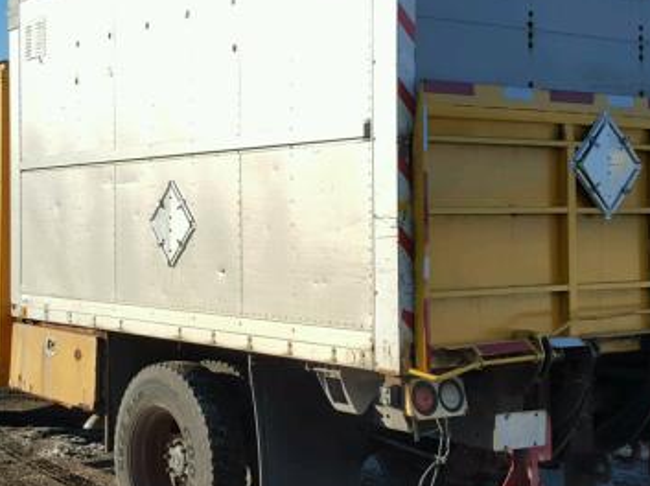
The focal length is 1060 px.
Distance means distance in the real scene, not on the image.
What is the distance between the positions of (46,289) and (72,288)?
1.22 ft

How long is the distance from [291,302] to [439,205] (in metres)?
0.88

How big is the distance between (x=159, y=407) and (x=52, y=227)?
1674mm

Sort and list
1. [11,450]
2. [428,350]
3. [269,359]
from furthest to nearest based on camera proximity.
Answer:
1. [11,450]
2. [269,359]
3. [428,350]

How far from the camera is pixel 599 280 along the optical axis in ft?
16.8

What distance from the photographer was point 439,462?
15.9 feet

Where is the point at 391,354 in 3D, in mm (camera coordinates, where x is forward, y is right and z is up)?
(4400, 272, -459)

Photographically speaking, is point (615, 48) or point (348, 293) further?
point (615, 48)

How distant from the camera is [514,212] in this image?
4.77 meters

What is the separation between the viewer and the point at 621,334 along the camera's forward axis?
17.0 feet

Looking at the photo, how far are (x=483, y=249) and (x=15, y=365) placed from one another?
13.1 feet

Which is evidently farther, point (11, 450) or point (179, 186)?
point (11, 450)

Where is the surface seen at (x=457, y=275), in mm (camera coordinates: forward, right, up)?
(4584, 569, -138)

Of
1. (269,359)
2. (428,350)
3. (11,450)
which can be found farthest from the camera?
(11,450)

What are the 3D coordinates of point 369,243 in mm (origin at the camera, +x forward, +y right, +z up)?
(4508, 187, -3)

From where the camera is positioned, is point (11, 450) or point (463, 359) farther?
point (11, 450)

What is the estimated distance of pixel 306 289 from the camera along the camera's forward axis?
4.85 meters

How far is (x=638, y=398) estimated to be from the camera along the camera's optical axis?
546 cm

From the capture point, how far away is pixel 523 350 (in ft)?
15.5

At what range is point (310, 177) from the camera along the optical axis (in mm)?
4822

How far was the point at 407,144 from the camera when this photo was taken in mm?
4403

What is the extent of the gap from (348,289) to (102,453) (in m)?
4.43

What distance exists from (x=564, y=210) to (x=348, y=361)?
124cm
